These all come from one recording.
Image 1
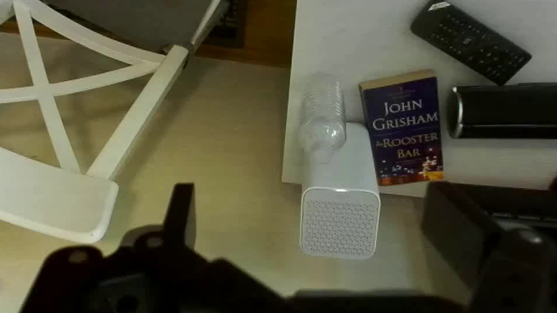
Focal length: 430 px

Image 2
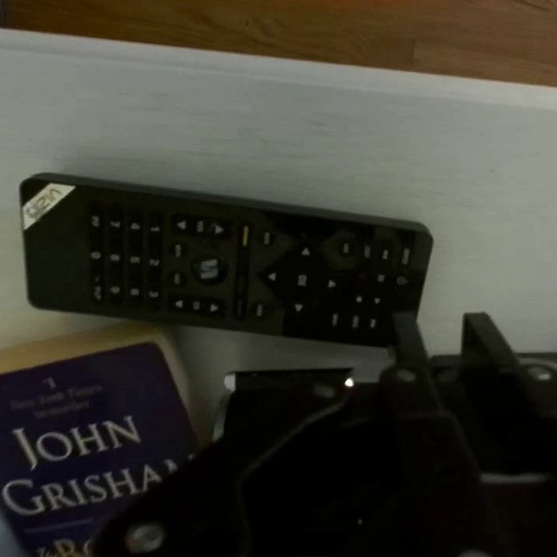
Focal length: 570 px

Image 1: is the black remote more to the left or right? right
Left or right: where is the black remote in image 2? left
